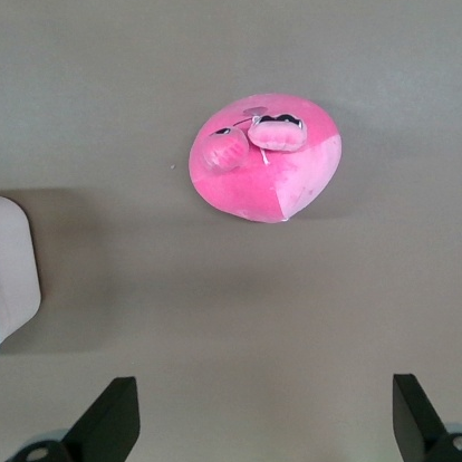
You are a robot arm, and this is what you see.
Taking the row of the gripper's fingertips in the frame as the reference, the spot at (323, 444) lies below it.
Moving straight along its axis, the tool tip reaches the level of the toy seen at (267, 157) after 30.2 cm.
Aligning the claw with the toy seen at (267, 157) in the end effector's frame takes 1.5 cm left and 9.7 cm up.
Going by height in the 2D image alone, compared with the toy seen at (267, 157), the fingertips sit lower.
